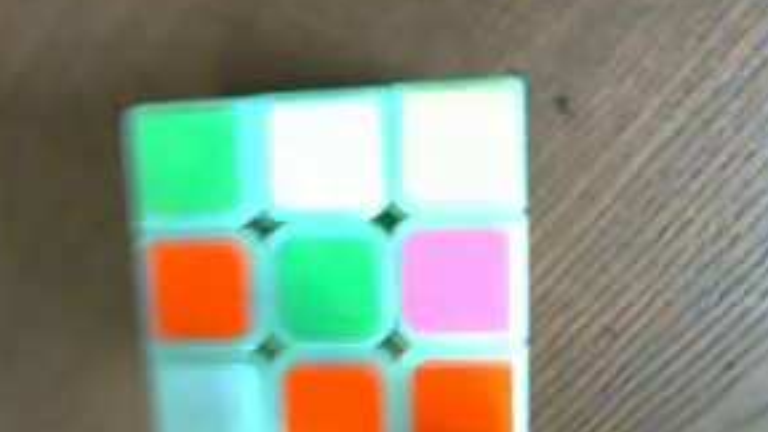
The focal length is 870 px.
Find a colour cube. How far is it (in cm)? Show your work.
Pixel: (332, 222)
Edge pixels: (140, 283), (527, 272)
Apparent size = sqrt((527 - 140)^2 + (283 - 272)^2) = 387 px
True size ≈ 5.6 cm
Distance = focal length * true size / apparent size = 870 * 5.6 / 387 = 12.6 cm
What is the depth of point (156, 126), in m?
0.125
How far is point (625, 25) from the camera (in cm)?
16.5
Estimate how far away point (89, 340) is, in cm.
19.4
